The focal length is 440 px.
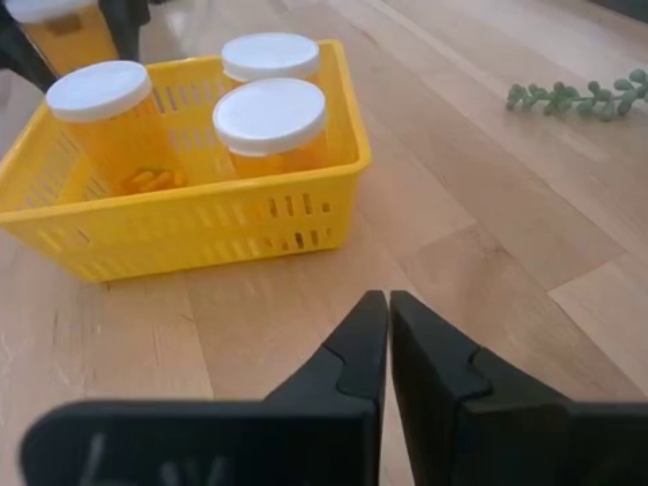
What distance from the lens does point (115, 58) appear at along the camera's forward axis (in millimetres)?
273

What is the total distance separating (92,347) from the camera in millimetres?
194

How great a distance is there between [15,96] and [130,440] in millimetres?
423

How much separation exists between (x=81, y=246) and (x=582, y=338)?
20.5 centimetres

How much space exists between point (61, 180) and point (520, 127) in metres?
0.254

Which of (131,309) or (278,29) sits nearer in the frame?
(131,309)

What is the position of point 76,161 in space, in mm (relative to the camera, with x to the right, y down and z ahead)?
(-124, -41, 227)

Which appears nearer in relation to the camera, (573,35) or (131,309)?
(131,309)

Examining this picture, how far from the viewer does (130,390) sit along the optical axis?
179mm

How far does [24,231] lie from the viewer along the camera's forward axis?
17.2cm

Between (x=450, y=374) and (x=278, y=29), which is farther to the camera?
(x=278, y=29)

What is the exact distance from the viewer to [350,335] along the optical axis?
78 millimetres

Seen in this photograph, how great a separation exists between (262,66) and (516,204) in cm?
14.2

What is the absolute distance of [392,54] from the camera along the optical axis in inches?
13.60

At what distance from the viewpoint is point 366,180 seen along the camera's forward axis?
248 mm

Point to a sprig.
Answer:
[620,93]

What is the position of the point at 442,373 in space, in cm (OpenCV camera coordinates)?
(1.8, 1.9, 6.4)

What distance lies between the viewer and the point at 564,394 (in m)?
0.156
